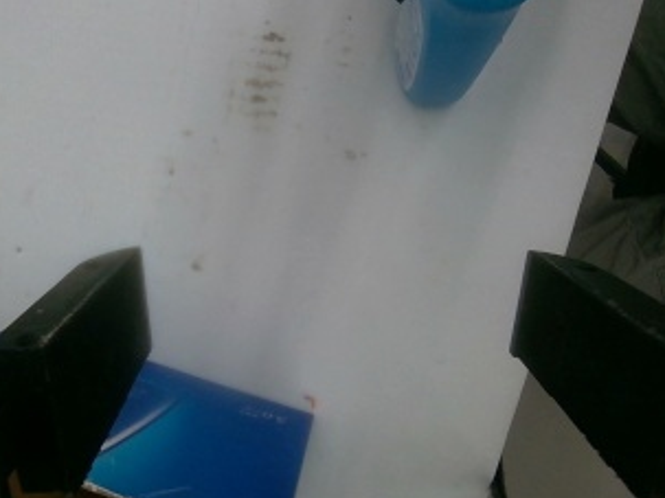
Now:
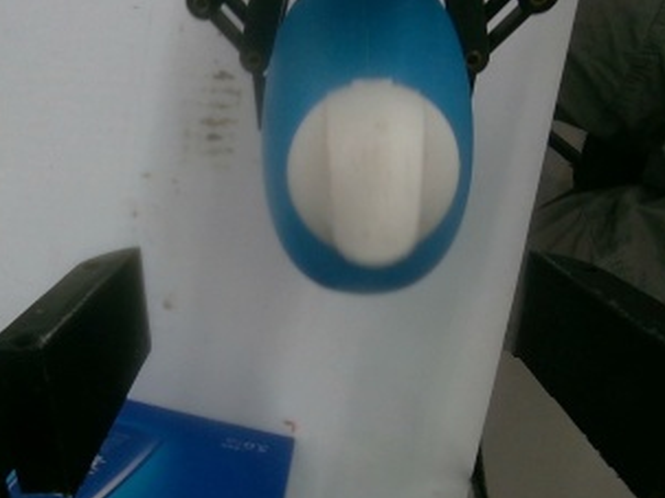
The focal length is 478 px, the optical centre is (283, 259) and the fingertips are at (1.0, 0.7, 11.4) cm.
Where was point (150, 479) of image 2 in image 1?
[164, 435]
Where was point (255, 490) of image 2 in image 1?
[272, 457]
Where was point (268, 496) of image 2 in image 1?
[285, 465]
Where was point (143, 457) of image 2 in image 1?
[158, 413]
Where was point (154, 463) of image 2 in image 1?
[169, 421]
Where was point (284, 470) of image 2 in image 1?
[301, 445]
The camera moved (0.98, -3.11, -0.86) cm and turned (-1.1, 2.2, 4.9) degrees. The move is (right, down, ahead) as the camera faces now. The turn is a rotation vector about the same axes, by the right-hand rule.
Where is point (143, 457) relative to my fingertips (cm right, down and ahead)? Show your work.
Match in image 1: (158, 413)
Lens distortion: small
Without the rotation = (158, 413) rotated by (1.1, -2.2, -4.9) degrees = (152, 415)
Parallax in y = 415 − 457 = -42 px
Pixels from centre = 415 − 259 = 156 px
Depth = (focal length × move down − pixels from centre × move ahead) / parallax = (478 × (-3.11) − 156 × (-0.86)) / (-42) = (-1486.58 − (-134.16)) / (-42) = -1352.42 / (-42) = 32.2 cm
Right of the camera = (x − centre x) × depth / focal length = (143 − 283) × 32.2 / 478 = -9.4 cm
Down from the camera = (y − centre y) × depth / focal length = (457 − 259) × 32.2 / 478 = 13.3 cm
Offset = (right, down, depth) − fingertips = (-9.4, 13.3, 32.2) − (1.0, 0.7, 11.4) = (-10.4, 12.6, 20.8) cm
Between the fingers? no
